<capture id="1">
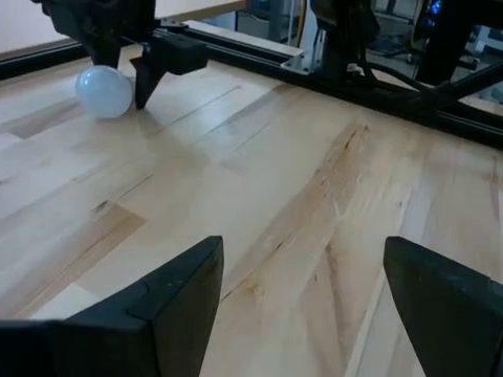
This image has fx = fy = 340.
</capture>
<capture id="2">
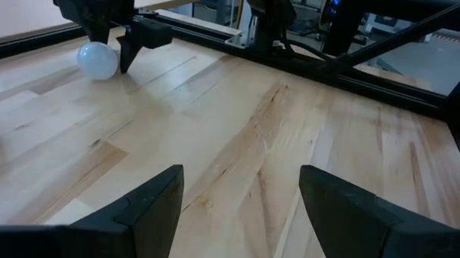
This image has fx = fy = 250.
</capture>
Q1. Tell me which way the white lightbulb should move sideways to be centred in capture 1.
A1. right

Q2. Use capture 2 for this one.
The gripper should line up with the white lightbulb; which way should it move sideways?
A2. left

